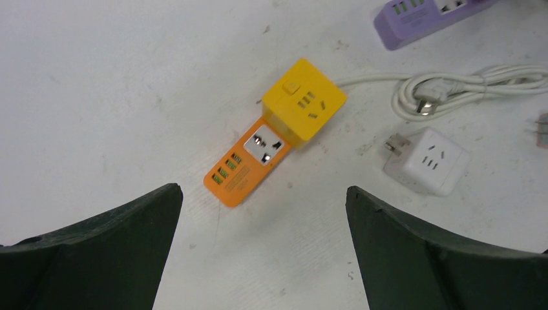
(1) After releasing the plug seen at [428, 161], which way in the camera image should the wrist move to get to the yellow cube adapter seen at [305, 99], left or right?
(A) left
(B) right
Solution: (A) left
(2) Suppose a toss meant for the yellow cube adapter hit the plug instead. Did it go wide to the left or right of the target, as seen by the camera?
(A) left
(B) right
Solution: (B) right
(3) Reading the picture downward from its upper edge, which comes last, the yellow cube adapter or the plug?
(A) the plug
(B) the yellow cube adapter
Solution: (A) the plug
